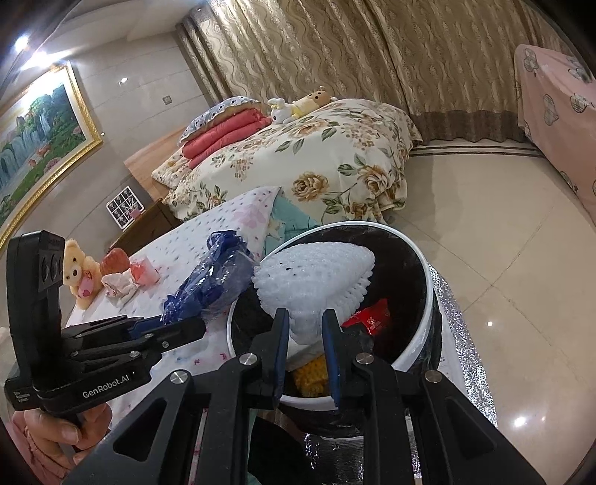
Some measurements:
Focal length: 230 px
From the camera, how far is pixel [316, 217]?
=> approx. 0.91m
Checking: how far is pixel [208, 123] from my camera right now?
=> approx. 1.22m
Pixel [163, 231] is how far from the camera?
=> approx. 1.39m
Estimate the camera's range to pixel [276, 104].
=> approx. 1.09m
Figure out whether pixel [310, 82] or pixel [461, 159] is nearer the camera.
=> pixel [461, 159]
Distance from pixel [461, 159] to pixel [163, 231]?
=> approx. 2.07m
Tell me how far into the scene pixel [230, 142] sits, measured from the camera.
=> approx. 1.25m
